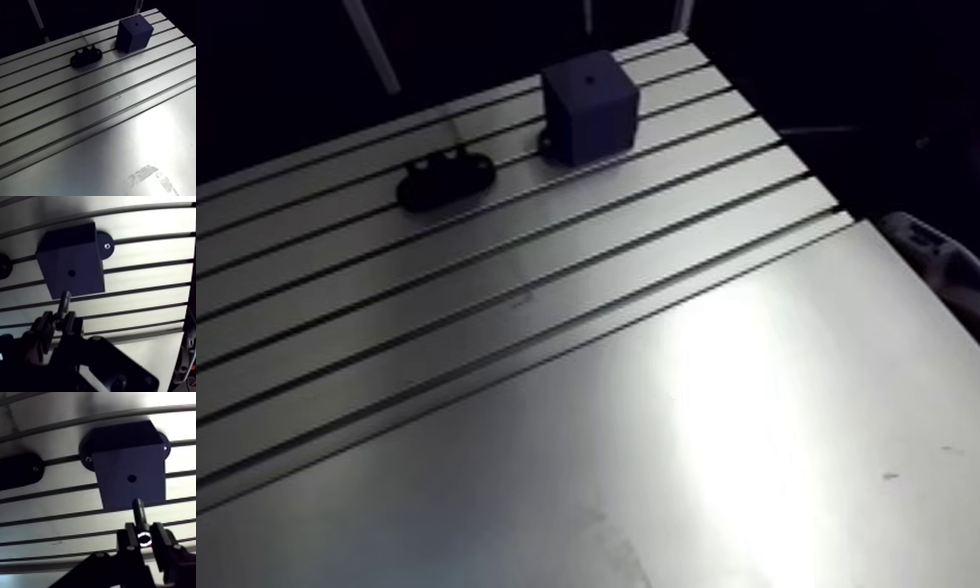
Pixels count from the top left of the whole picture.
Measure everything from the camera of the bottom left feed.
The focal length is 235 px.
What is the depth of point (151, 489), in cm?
25.7
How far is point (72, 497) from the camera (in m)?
0.35
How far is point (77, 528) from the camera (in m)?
0.40
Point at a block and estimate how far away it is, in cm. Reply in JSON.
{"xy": [120, 458], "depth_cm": 23.2}
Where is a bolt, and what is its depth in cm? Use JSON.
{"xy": [139, 512], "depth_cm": 19.2}
